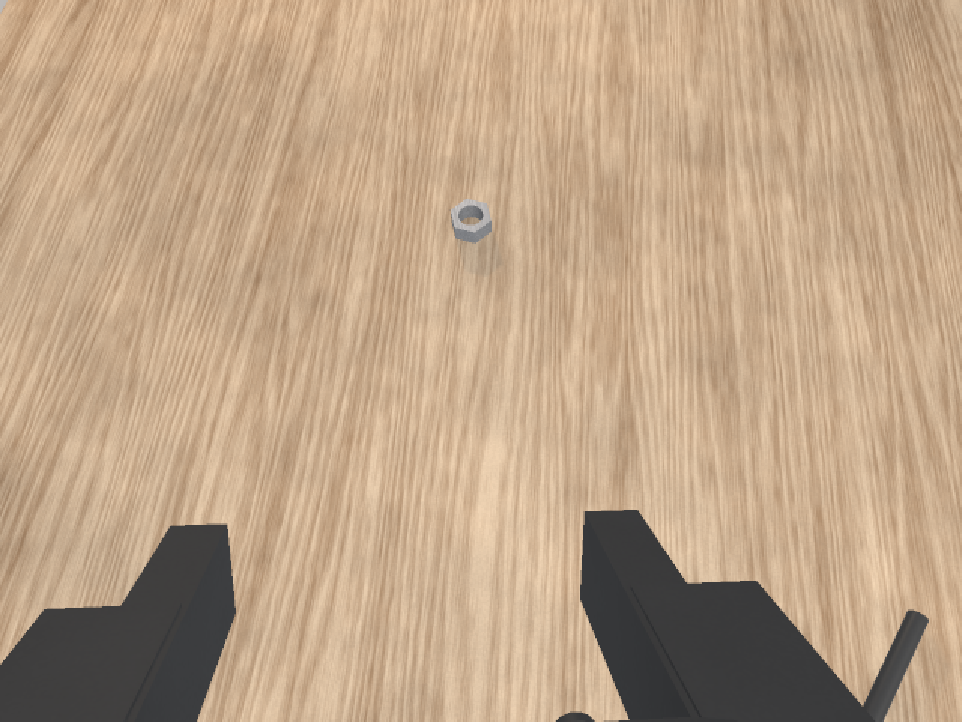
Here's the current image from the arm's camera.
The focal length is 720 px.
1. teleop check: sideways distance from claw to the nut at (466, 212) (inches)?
1.1 inches to the right.
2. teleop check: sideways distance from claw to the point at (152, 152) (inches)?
4.8 inches to the left.
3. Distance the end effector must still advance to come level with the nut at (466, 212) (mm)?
197 millimeters.
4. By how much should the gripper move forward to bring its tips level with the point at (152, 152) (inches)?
9.7 inches.
